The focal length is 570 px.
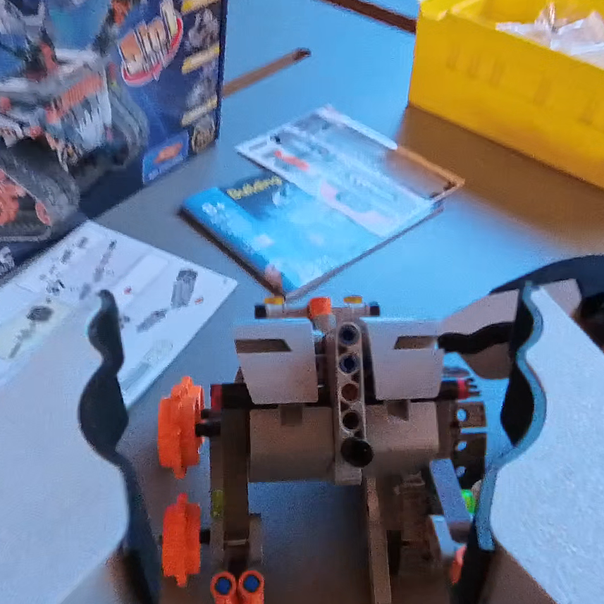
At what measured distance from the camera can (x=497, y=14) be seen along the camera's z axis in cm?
69.6

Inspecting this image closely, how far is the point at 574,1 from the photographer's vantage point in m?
0.632

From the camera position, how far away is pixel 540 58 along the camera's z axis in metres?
0.507

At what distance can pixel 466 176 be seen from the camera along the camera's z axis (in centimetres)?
53.3

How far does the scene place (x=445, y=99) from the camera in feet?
1.936

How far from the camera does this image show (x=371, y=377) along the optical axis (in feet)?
0.554
